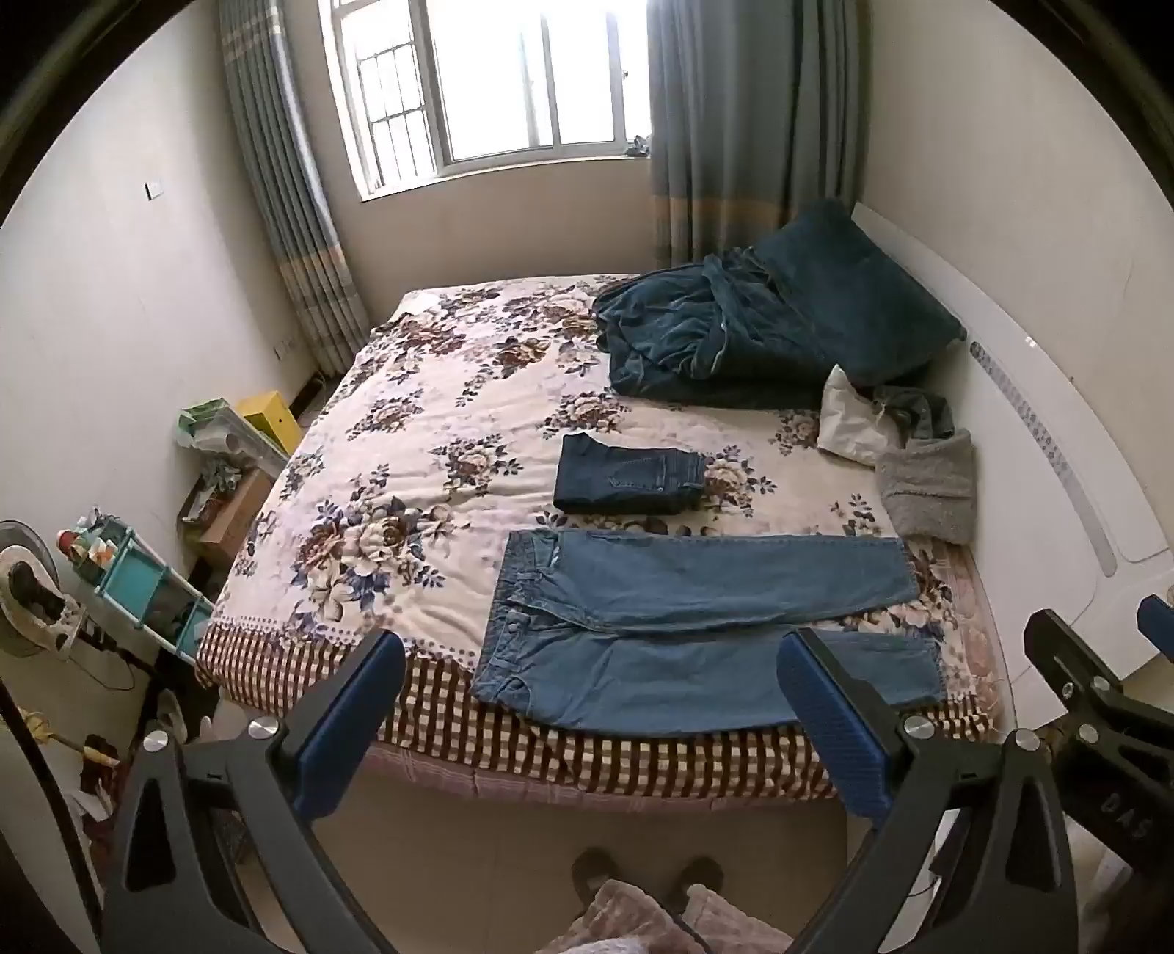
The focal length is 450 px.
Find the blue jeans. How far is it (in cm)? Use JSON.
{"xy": [609, 634], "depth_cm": 78.0}
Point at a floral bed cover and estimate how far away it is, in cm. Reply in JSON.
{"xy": [430, 455], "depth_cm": 112.2}
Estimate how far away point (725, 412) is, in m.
1.161
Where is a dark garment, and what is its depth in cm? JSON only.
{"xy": [601, 478], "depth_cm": 97.2}
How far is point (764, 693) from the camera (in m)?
0.687
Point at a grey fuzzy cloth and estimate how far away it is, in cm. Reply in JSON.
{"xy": [923, 481], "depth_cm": 86.9}
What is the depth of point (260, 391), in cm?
187.3
